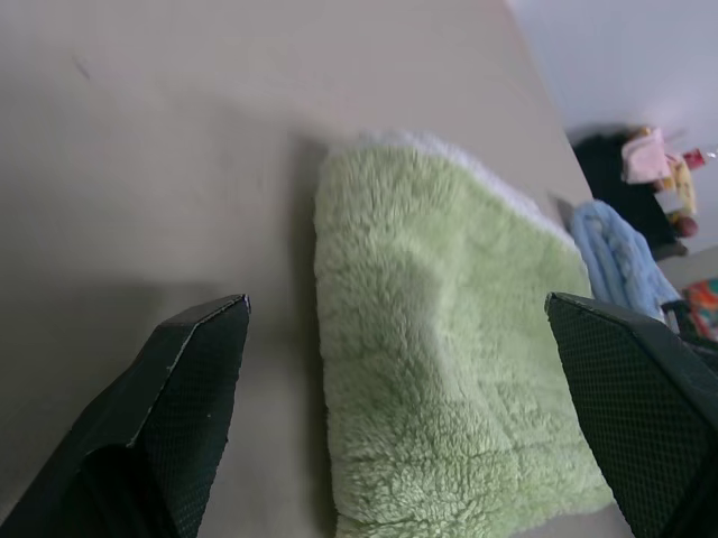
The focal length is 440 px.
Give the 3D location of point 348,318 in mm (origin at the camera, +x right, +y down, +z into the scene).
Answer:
(-3, 12, 115)

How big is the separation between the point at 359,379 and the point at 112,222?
69 mm

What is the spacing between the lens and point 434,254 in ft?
0.45

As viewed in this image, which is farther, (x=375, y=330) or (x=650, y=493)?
(x=375, y=330)

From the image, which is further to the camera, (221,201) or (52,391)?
(221,201)

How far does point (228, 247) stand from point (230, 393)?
4.6 cm

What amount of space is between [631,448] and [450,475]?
50mm

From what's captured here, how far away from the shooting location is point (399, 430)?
0.11 meters

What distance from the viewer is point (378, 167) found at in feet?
0.42

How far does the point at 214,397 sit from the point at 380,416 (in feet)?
0.14

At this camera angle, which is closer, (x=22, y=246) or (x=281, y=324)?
(x=22, y=246)

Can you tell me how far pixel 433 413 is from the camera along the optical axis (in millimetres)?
110

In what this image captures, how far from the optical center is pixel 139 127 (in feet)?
0.38

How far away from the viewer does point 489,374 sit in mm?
162

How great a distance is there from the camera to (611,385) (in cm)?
7.6

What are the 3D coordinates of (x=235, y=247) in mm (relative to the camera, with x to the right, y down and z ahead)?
(-34, -7, 122)

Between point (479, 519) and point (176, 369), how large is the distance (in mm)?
98

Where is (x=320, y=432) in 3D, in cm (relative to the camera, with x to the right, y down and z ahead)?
(-1.0, 4.4, 12.0)

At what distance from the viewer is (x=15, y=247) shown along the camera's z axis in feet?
0.27

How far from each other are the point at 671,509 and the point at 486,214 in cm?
11.5

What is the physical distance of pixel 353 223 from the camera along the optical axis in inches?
4.75
